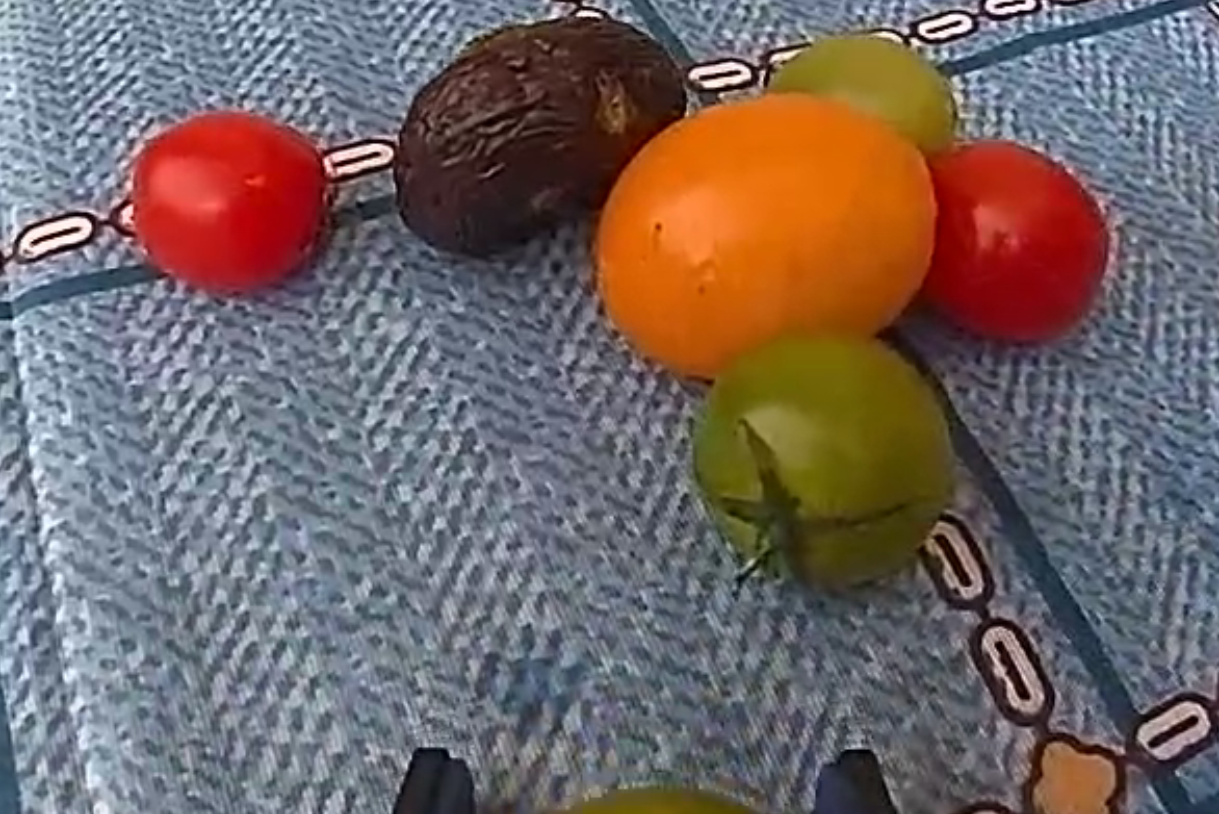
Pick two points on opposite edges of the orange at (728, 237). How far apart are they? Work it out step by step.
Actual size: about 4.4 cm
Endpoints: (598, 273), (931, 182)
Size in the image = sqrt((931 - 598)^2 + (273 - 182)^2) = 345 px
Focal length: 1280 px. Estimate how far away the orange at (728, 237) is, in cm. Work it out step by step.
Distance = focal length * actual size / size in the image = 1280 * 4.4 / 345 = 16.3 cm
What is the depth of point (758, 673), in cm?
14.4
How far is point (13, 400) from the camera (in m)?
0.158
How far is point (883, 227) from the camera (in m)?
0.153
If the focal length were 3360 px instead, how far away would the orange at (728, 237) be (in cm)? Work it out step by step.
Distance = focal length * actual size / size in the image = 3360 * 4.4 / 345 = 42.9 cm
